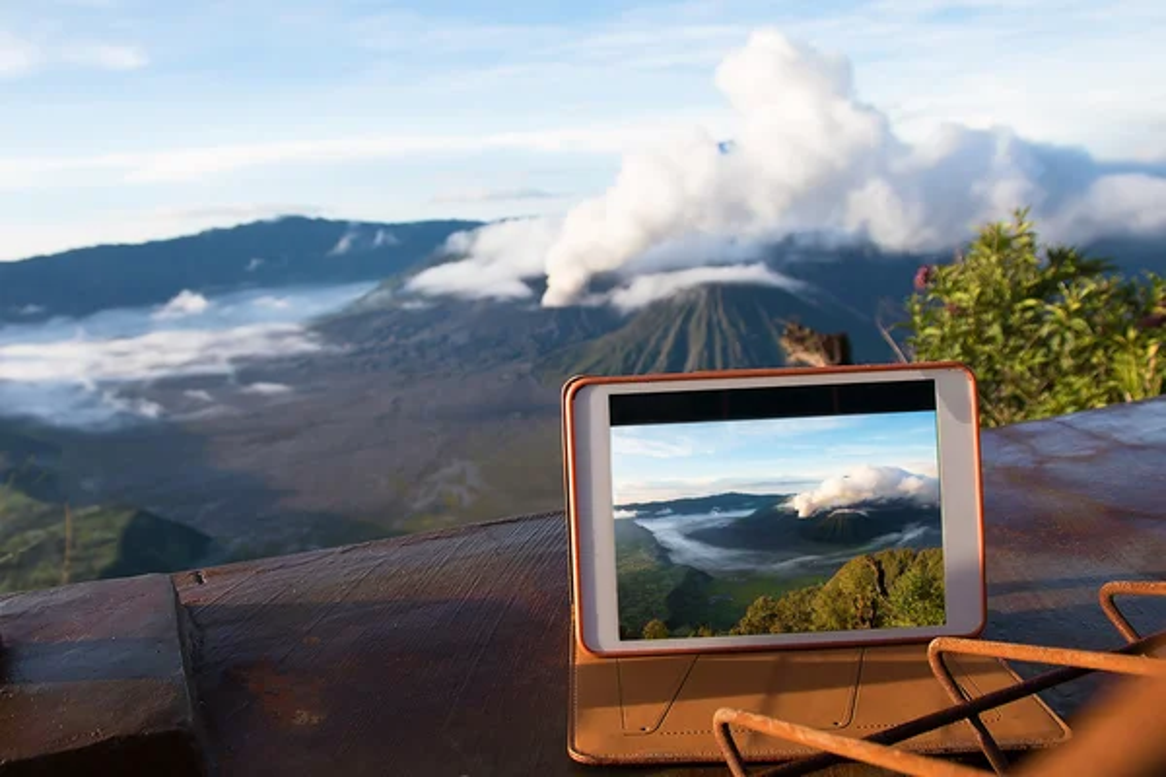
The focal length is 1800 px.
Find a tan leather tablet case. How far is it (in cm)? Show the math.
Position in the image: (782, 690)
Edges: (572, 706), (1058, 717)
Span in the image = √((1058 - 572)² + (717 - 706)²) = 486 px
Real span ≈ 21.5 cm
Distance = focal length · real span / span in the image = 1800 · 21.5 / 486 = 79.6 cm
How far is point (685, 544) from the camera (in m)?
0.82
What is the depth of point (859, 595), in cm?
82.8
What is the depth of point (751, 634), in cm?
83.2
